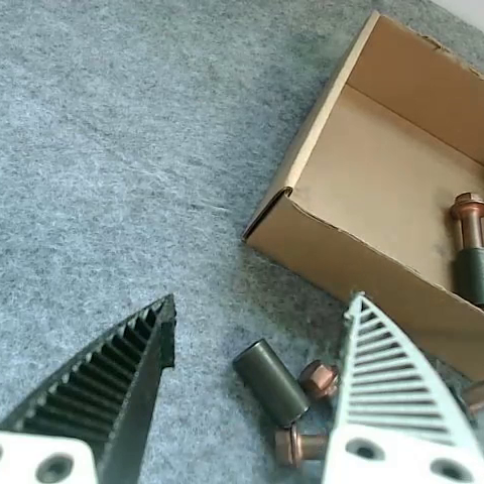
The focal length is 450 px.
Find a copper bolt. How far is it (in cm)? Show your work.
Position in the image: (468, 209)
Endpoints: (463, 247), (473, 193)
Size in pixels = √((473 − 463)² + (247 − 193)²) = 55 px
Physical size ≈ 3.2 cm
Depth = focal length × physical size / size in pixels = 450 × 3.2 / 55 = 26.2 cm
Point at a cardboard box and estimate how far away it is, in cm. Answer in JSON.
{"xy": [405, 131], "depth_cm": 29.5}
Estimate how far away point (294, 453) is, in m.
0.182
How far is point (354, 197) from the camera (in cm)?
26.0
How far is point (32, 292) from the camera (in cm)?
19.6
